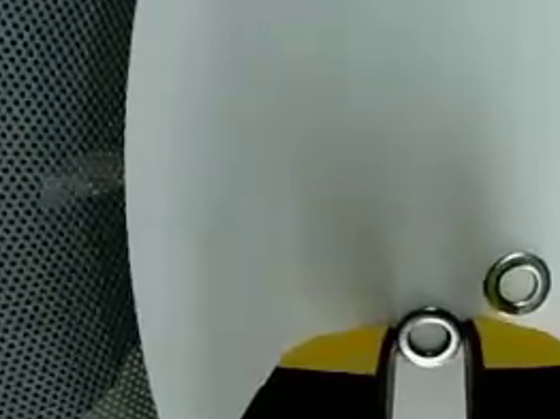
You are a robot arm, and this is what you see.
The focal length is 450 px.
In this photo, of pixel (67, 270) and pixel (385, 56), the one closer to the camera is pixel (385, 56).
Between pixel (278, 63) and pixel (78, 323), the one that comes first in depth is pixel (278, 63).
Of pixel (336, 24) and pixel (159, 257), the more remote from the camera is pixel (159, 257).
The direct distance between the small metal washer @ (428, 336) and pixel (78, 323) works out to 13.5 centimeters.
